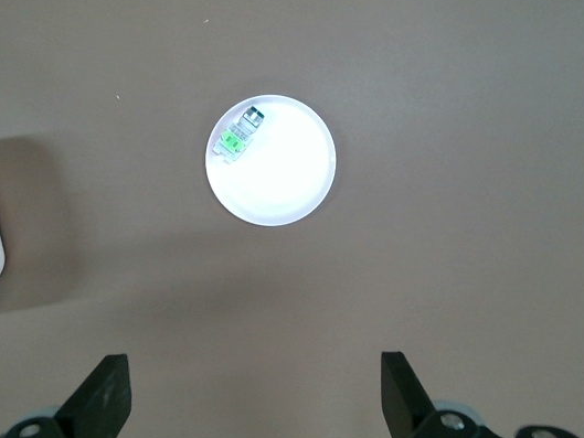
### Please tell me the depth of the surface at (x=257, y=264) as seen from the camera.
That's 64.0 cm.

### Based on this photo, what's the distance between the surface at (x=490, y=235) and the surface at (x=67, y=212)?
62.8 cm

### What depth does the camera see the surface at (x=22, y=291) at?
64.6 cm from the camera.

